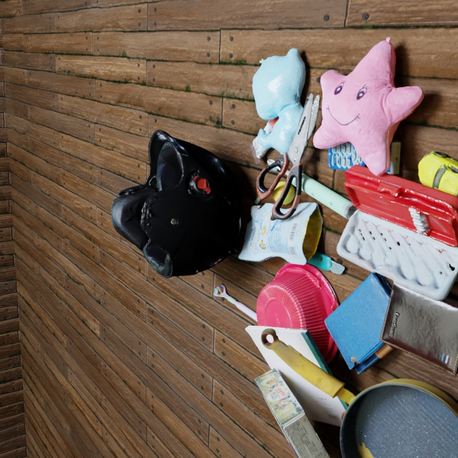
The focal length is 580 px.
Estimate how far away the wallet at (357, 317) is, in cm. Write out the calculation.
Opposite edges: (390, 287), (335, 343)
Real size: about 12.0 cm
Size in the image = sqrt((390 - 335)^2 + (343 - 287)^2) = 78 px
Depth = focal length * real size / size in the image = 580 * 12.0 / 78 = 89.2 cm
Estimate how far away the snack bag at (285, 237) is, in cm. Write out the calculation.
Opposite edges: (245, 233), (321, 233)
Real size: about 13.4 cm
Size in the image = 321 - 245 = 76 px
Depth = focal length * real size / size in the image = 580 * 13.4 / 76 = 102.3 cm
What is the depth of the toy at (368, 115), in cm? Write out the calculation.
Opposite edges: (387, 37), (333, 147)
Real size: about 17.2 cm
Size in the image = sqrt((387 - 333)^2 + (147 - 37)^2) = 123 px
Depth = focal length * real size / size in the image = 580 * 17.2 / 123 = 81.1 cm
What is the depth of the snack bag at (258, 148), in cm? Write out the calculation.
Opposite edges: (274, 118), (256, 164)
Real size: about 8.8 cm
Size in the image = sqrt((274 - 256)^2 + (164 - 118)^2) = 49 px
Depth = focal length * real size / size in the image = 580 * 8.8 / 49 = 104.2 cm
